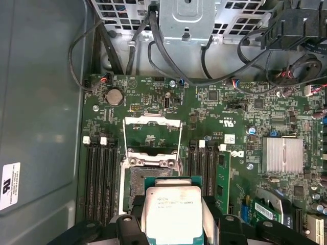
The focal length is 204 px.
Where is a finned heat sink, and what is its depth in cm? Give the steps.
Location: (283, 154)
Endpoints: (263, 155), (303, 156)
Size in the image = sqrt((303 - 263)**2 + (156 - 155)**2) = 40 px
True size ~ 4.6 cm
Distance from the camera = focal length * true size / size in the image = 204 * 4.6 / 40 = 23.5 cm
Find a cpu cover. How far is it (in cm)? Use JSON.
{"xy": [153, 121], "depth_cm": 25.2}
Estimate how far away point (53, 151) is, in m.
0.196
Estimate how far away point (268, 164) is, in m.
0.238
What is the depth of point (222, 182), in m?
0.225
